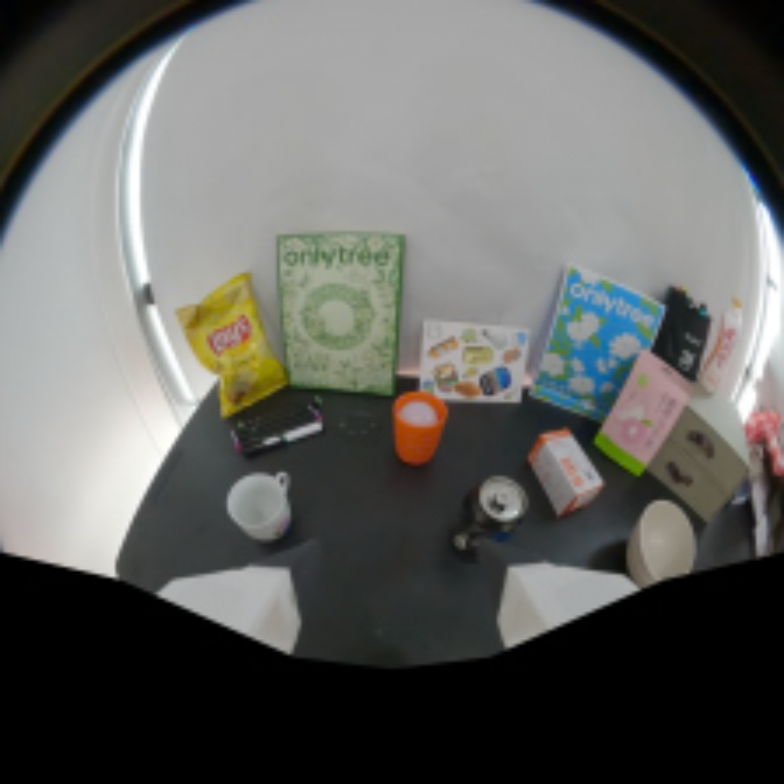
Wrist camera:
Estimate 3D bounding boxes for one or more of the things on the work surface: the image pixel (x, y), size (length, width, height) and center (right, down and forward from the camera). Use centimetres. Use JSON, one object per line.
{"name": "black soda can", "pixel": [491, 509], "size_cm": [6.4, 6.2, 11.1], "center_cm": [10.6, 15.4, 31.8]}
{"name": "white mug", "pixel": [257, 505], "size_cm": [8.6, 7.7, 6.9], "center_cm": [-15.7, 15.3, 33.5]}
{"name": "orange and white box", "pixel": [565, 474], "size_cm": [12.1, 7.0, 6.1], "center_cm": [26.0, 12.8, 39.9]}
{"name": "orange cup", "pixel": [414, 446], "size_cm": [7.0, 6.5, 8.4], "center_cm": [3.6, 6.2, 44.8]}

